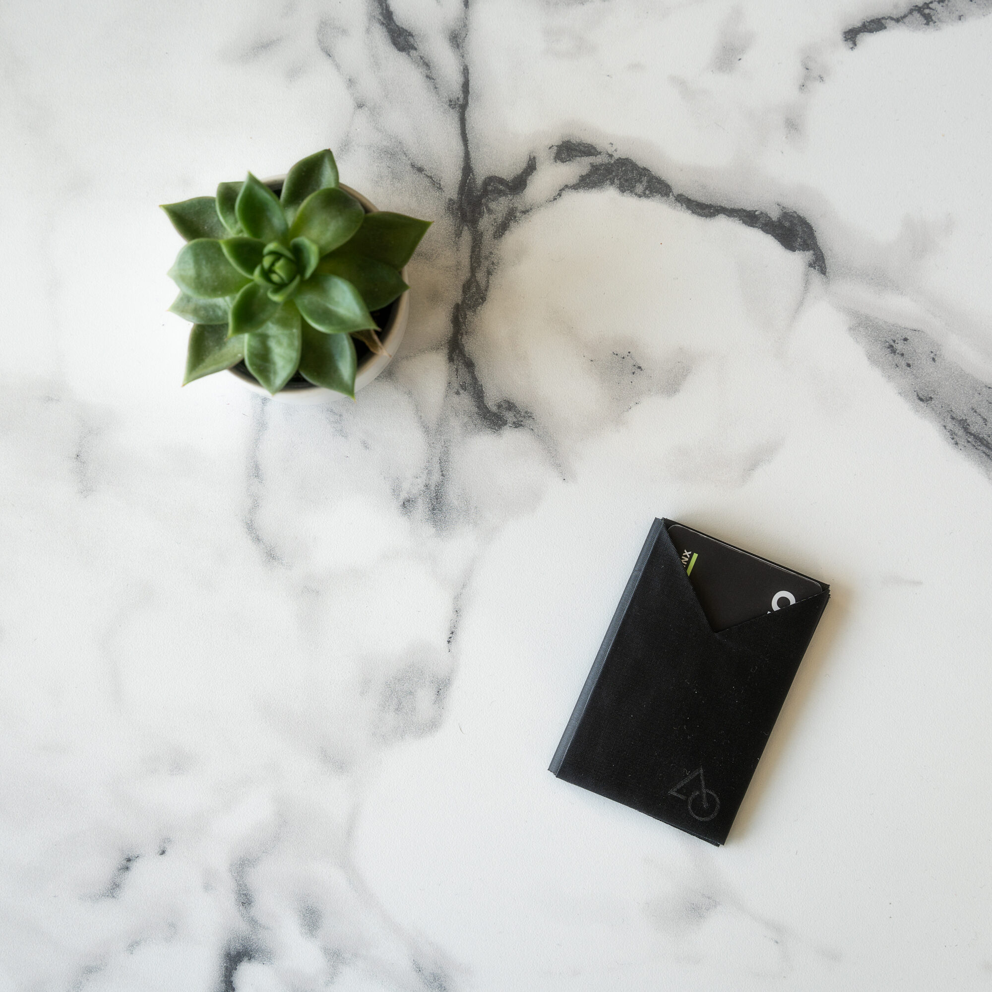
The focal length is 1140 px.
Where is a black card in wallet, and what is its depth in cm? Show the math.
Position in the image: (684, 695)
Endpoints: (637, 809), (744, 553)
Size in the image = sqrt((744 - 637)^2 + (809 - 553)^2) = 277 px
Physical size ≈ 10.0 cm
Depth = focal length * physical size / size in the image = 1140 * 10.0 / 277 = 41.2 cm
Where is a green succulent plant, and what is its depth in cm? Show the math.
Position in the image: (286, 276)
Endpoints: (171, 309), (429, 224)
Size in the image = sqrt((429 - 171)^2 + (309 - 224)^2) = 272 px
Physical size ≈ 8.2 cm
Depth = focal length * physical size / size in the image = 1140 * 8.2 / 272 = 34.4 cm
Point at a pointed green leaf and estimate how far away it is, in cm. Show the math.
Position in the image: (275, 349)
Endpoints: (265, 387), (288, 303)
Size in the image = sqrt((288 - 265)^2 + (387 - 303)^2) = 87 px
Physical size ≈ 2.6 cm
Depth = focal length * physical size / size in the image = 1140 * 2.6 / 87 = 34.1 cm
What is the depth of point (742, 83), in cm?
41.6
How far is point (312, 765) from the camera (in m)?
0.42
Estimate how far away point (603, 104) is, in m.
0.42
